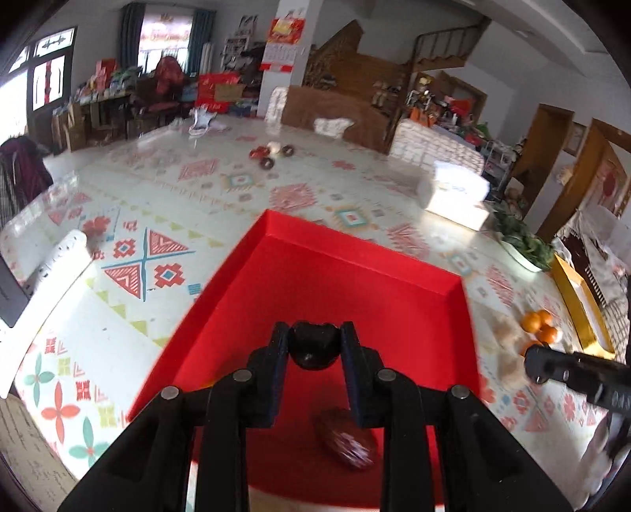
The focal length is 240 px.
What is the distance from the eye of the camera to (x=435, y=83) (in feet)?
7.22

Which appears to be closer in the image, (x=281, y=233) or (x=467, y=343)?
(x=467, y=343)

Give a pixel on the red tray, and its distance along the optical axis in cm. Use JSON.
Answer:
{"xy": [355, 252], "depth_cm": 25.7}

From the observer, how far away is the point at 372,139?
816 millimetres

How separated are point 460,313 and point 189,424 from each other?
25.1cm

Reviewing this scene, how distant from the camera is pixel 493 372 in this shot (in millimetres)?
196

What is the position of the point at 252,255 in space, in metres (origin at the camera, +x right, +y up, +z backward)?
(-0.063, 0.010, -0.242)

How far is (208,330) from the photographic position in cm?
17.4

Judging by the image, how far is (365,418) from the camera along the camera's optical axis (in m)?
0.07

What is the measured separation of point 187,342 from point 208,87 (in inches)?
110.78

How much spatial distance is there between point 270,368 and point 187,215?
10.17 inches

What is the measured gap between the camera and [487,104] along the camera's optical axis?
2955mm

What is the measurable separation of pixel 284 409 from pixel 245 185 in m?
0.31

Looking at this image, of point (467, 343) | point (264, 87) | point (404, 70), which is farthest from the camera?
point (404, 70)

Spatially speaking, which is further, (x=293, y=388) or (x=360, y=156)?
(x=360, y=156)

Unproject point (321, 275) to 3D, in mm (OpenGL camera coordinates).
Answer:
(6, -10, -244)

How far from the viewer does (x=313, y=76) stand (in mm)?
2686

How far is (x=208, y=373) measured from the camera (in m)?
0.15
